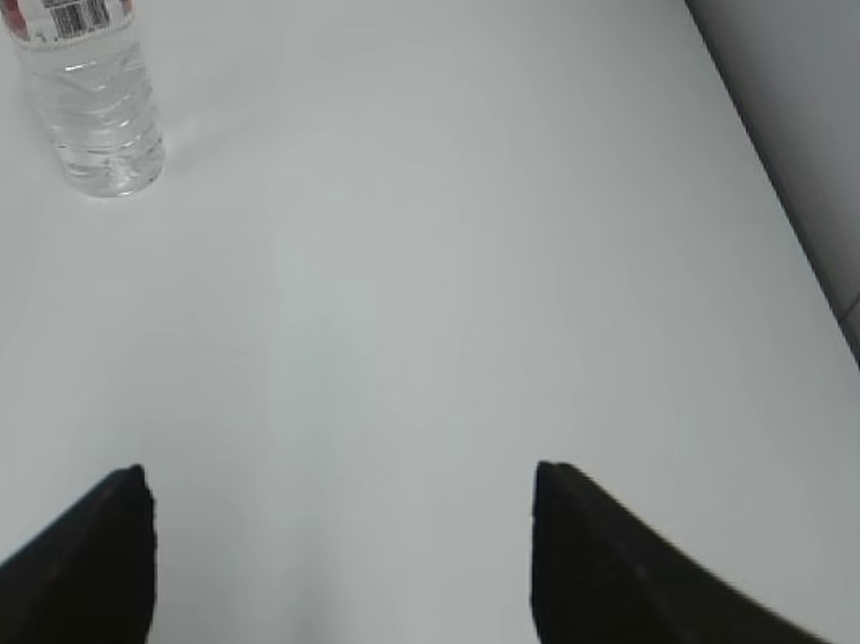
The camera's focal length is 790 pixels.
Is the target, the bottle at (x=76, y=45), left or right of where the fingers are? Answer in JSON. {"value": "left"}
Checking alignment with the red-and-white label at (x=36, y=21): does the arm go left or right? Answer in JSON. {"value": "left"}
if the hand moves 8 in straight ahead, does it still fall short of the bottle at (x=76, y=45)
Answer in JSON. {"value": true}
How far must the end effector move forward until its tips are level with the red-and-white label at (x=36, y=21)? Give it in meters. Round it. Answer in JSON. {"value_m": 0.30}
